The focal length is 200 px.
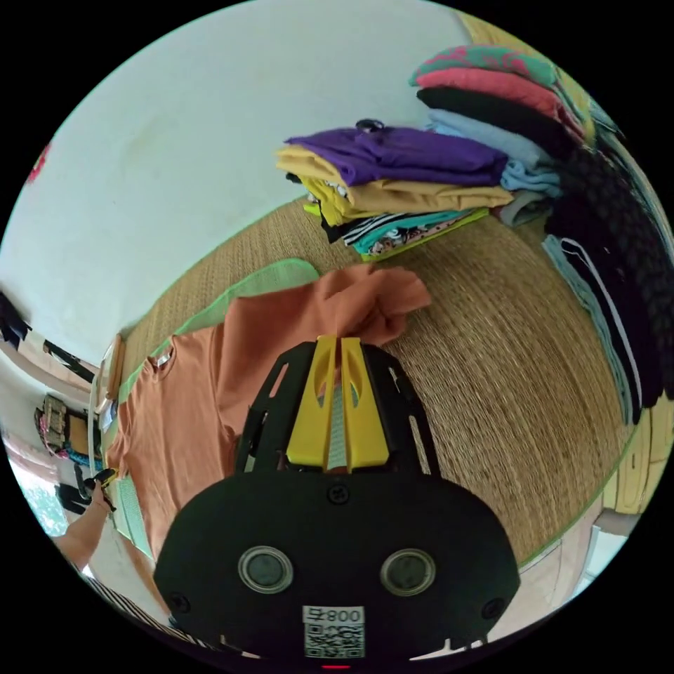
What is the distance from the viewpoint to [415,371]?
0.836ft

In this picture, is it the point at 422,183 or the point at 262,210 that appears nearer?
the point at 422,183

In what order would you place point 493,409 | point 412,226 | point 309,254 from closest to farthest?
point 493,409
point 412,226
point 309,254

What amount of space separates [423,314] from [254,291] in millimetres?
348

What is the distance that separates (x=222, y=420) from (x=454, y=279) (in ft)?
1.483

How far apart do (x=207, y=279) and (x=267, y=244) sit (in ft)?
0.747

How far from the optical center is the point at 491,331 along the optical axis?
9.36 inches

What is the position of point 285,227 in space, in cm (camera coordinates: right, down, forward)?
(-15.4, -31.8, 48.5)

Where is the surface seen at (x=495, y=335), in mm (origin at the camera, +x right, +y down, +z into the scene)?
(224, -10, 234)

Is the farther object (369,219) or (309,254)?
(309,254)

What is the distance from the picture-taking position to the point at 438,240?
0.322 m

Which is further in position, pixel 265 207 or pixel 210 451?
pixel 265 207

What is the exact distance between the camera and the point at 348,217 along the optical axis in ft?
0.812

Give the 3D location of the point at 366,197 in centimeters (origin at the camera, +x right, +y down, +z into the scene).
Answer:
(3.3, -18.0, 20.7)

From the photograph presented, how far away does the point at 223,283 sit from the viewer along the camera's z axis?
0.471 m

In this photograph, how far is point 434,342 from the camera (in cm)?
26.1

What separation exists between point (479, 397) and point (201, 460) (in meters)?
0.488

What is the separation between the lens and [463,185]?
218 millimetres

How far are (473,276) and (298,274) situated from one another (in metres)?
0.330

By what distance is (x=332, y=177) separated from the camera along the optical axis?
23.0 centimetres

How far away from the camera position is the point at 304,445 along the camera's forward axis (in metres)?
0.063

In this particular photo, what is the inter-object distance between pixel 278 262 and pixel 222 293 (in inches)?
7.02

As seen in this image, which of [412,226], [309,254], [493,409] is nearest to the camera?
[493,409]
